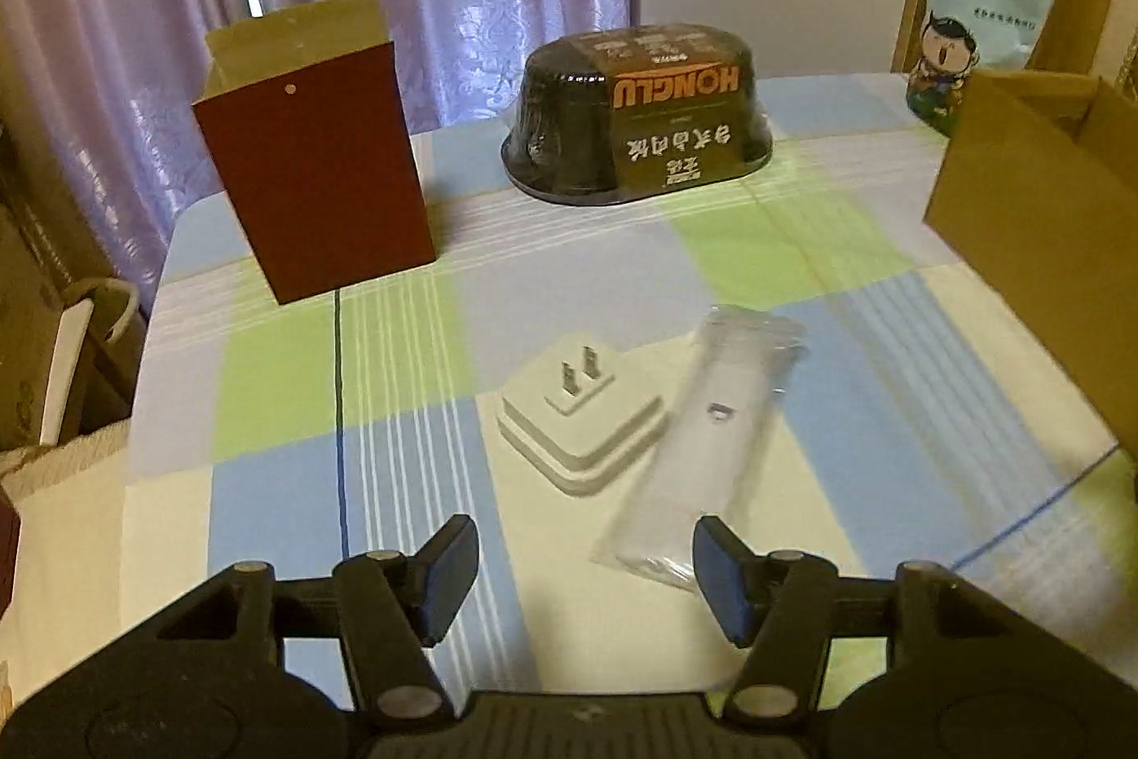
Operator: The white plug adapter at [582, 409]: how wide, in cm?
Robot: about 6.3 centimetres
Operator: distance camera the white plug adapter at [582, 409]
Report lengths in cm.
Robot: about 25.9 centimetres
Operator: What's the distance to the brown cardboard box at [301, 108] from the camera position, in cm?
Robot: about 25.2 centimetres
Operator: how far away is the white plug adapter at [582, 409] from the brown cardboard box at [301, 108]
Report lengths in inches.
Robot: about 7.9 inches
